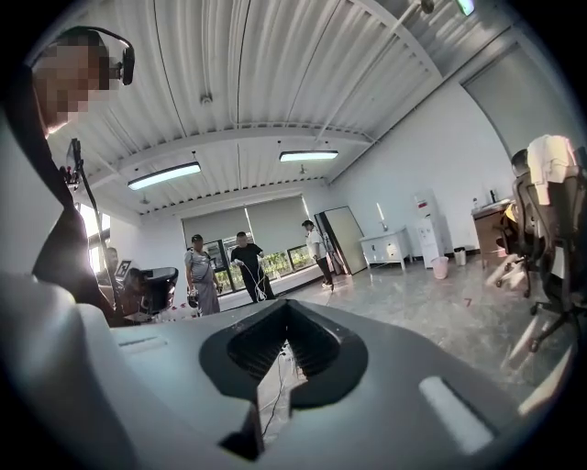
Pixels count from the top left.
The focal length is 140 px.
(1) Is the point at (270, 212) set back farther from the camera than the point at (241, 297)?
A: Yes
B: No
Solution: A
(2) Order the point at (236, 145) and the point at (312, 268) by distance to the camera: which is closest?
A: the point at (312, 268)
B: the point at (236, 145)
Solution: B
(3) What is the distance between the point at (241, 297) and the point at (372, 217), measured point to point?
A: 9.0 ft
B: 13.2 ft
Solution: B
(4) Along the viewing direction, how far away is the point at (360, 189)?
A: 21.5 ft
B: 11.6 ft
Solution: B
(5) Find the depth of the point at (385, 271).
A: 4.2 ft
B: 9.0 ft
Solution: B
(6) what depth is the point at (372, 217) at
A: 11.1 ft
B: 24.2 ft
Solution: A
